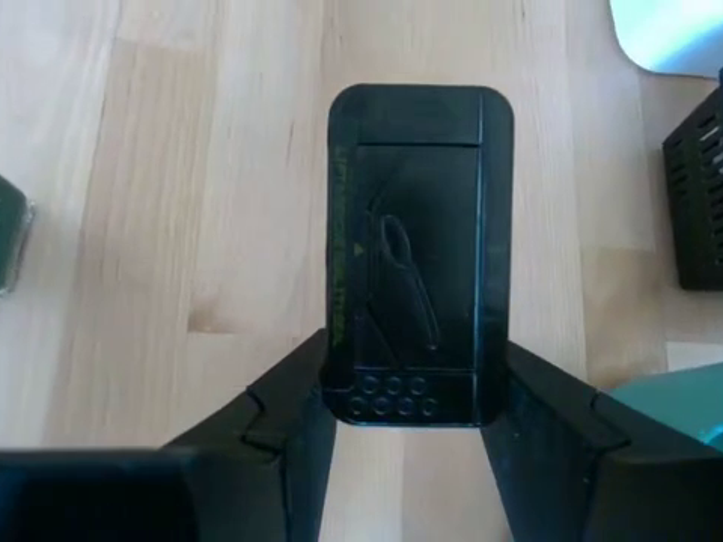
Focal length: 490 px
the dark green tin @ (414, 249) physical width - 3.0 centimetres
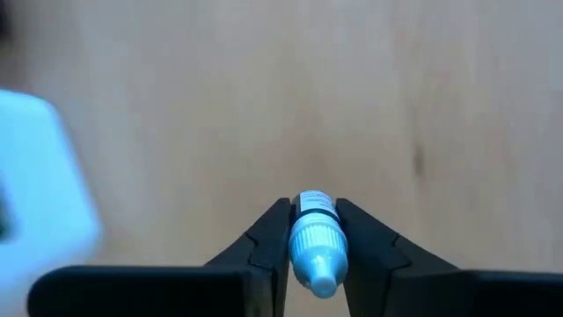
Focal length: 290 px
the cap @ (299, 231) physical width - 1.5 centimetres
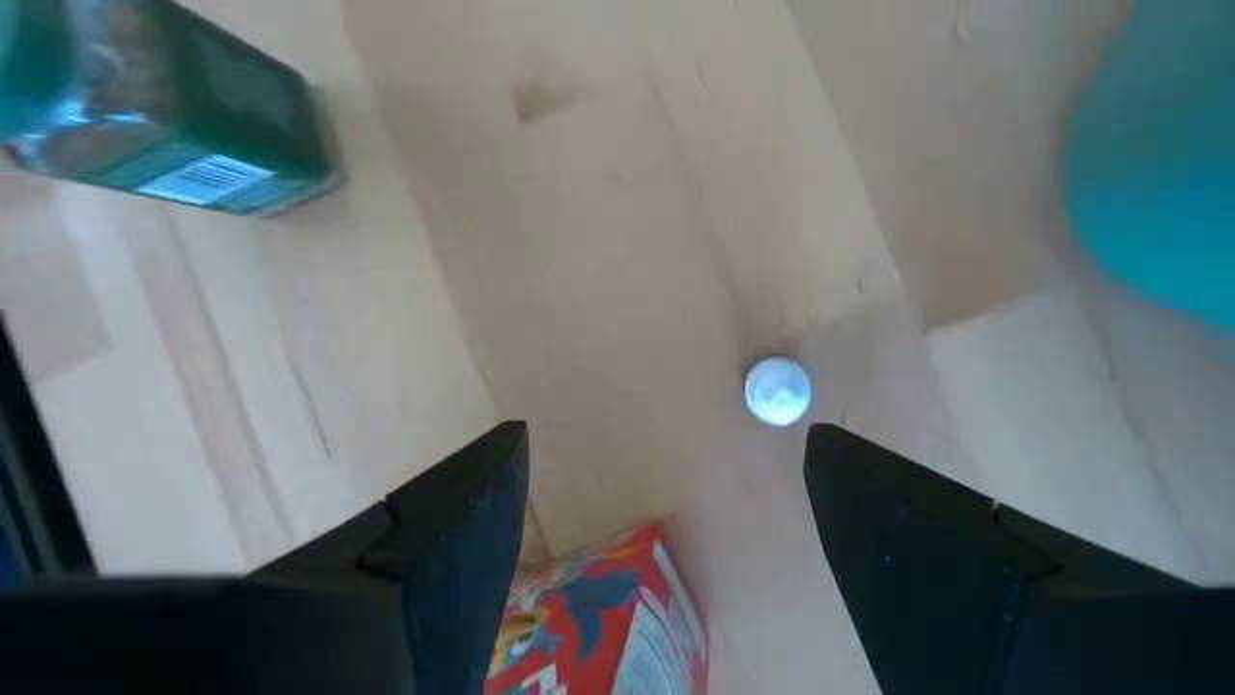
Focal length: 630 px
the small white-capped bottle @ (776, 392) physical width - 1.8 centimetres
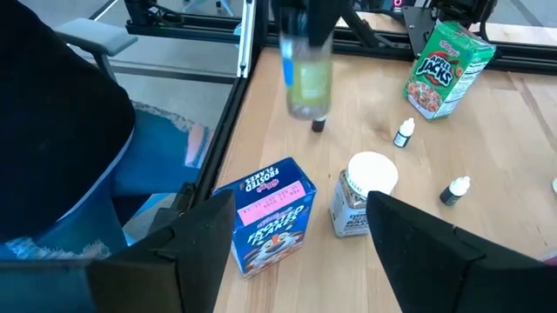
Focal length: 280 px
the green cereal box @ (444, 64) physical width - 8.3 centimetres
